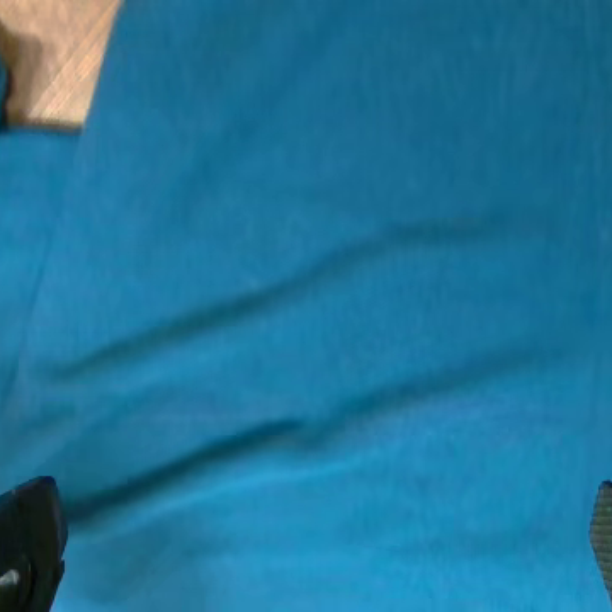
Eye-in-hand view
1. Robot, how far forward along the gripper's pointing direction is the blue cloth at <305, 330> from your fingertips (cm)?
18.7 cm forward.
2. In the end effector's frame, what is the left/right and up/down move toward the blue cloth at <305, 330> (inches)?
The gripper should go 0.8 in left and 2.4 in down.
